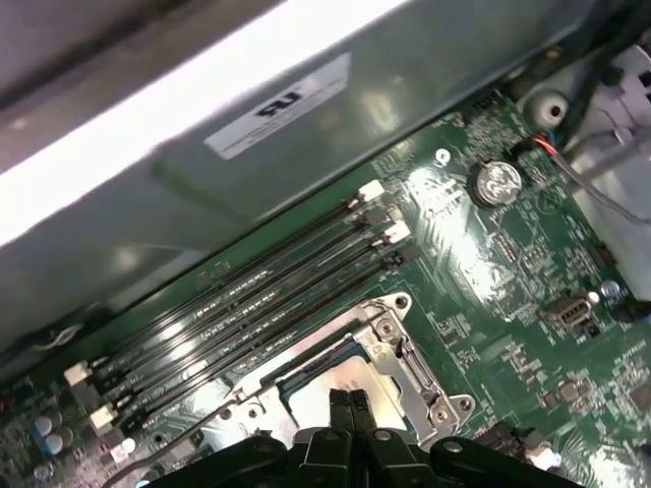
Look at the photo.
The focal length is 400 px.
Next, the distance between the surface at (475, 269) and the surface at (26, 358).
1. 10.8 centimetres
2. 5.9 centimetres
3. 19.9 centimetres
3.
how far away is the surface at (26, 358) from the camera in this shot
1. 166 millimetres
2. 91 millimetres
1.
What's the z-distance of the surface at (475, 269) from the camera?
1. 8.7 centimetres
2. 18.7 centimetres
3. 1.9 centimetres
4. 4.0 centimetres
2.
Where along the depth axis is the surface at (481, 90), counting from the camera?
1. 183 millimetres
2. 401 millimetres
1.
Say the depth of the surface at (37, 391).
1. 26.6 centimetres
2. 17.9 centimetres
2.
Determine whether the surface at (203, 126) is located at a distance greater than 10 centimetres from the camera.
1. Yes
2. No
2.
